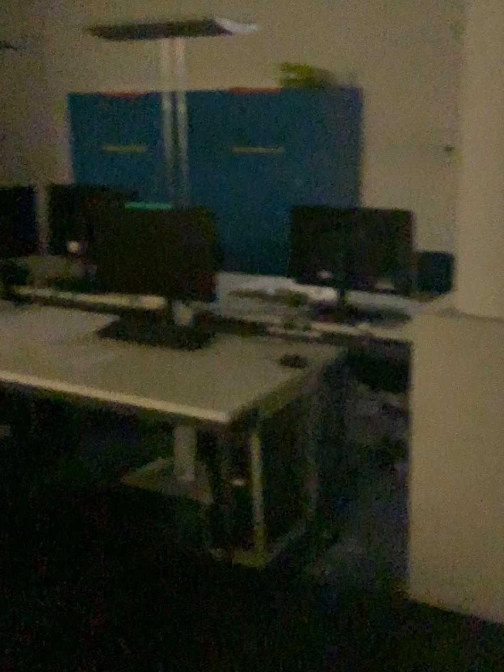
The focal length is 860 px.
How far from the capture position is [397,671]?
2.49m

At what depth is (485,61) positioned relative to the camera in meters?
2.43

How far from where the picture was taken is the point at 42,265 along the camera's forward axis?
4.18 meters

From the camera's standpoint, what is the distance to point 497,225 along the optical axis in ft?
8.35

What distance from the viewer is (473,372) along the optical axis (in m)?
2.58

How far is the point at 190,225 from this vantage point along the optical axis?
326 centimetres

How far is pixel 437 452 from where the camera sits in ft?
8.71

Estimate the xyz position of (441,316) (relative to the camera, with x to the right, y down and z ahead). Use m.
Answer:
(0.58, -0.06, 2.62)

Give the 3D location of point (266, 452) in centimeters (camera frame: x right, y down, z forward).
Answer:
(5, 40, 300)

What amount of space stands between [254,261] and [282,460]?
6.72 feet

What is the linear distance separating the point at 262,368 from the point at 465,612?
3.30 feet

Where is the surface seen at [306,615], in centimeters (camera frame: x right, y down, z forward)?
(17, 88, 277)

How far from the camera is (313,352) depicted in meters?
3.10

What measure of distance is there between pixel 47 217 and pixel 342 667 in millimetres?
2653

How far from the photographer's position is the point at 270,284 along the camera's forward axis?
405 centimetres
